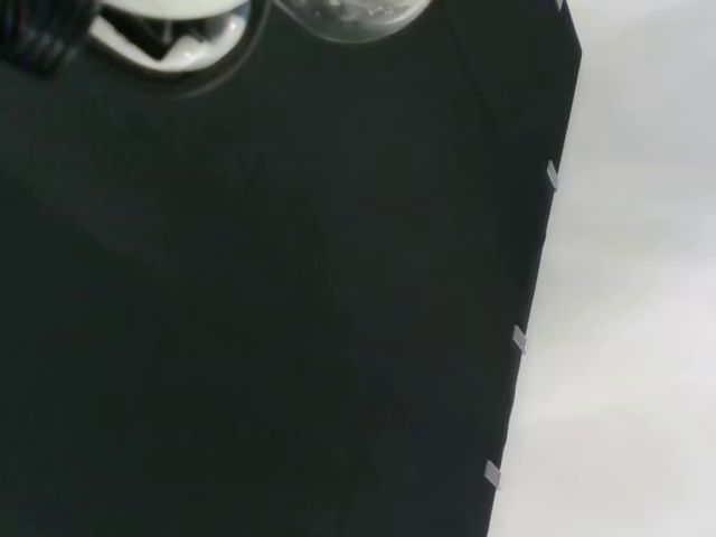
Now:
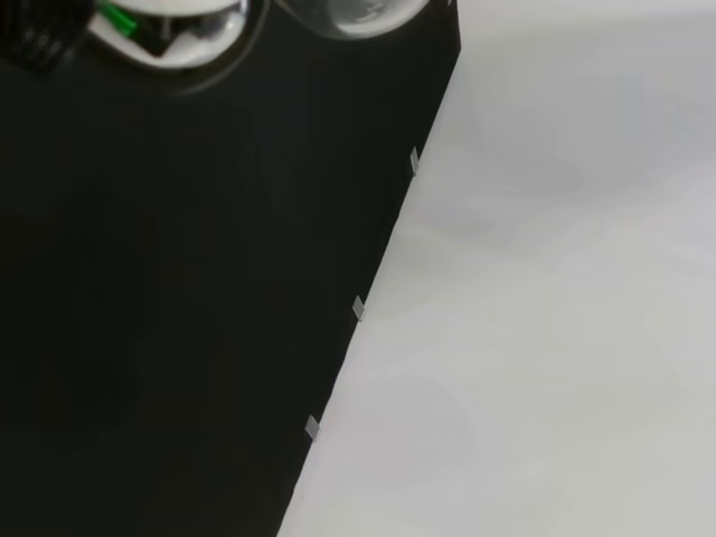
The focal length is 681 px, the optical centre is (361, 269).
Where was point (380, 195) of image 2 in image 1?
[521, 216]
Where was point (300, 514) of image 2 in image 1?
out of view
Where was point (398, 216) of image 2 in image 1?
[546, 236]
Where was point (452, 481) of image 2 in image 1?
[665, 517]
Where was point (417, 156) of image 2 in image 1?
[555, 169]
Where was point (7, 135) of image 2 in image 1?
[132, 206]
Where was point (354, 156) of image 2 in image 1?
[484, 179]
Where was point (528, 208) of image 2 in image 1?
[693, 199]
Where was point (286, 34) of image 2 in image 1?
[391, 67]
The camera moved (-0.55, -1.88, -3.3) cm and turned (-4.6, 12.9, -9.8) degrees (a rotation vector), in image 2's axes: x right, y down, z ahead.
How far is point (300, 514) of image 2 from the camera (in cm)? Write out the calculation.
Match in image 1: out of view, so can't triangulate
Depth: about 78.9 cm
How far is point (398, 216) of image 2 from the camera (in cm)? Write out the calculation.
Match in image 1: (546, 236)
Lens distortion: small
Corrected for the turn = (546, 236) rotated by (4.6, -12.9, 9.8) degrees = (397, 201)
Disparity in y = 201 - 216 = -15 px
Pixels from centre = 201 - 269 = -68 px
Depth = (focal length * move down - pixels from centre * move ahead) / disparity = (681 * (-1.88) - (-68) * (-3.3)) / (-15) = (-1280.28 - 224.4) / (-15) = -1504.68 / (-15) = 100.3 cm
